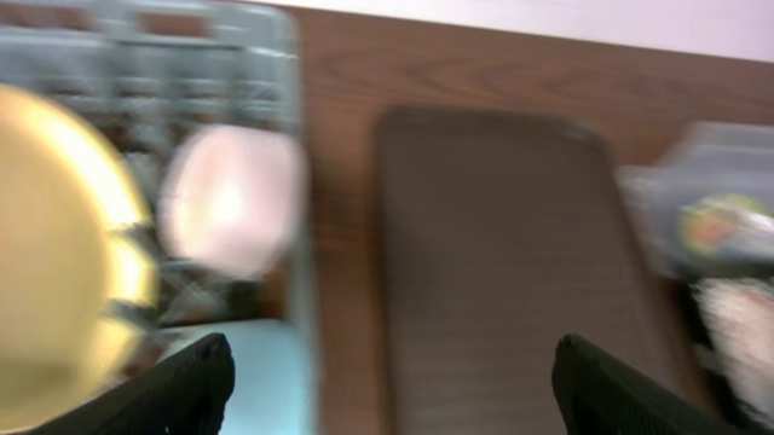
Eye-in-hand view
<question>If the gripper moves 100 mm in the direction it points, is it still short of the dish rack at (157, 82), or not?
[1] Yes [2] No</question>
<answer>[1] Yes</answer>
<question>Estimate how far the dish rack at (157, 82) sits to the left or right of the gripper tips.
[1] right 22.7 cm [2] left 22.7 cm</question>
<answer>[2] left 22.7 cm</answer>
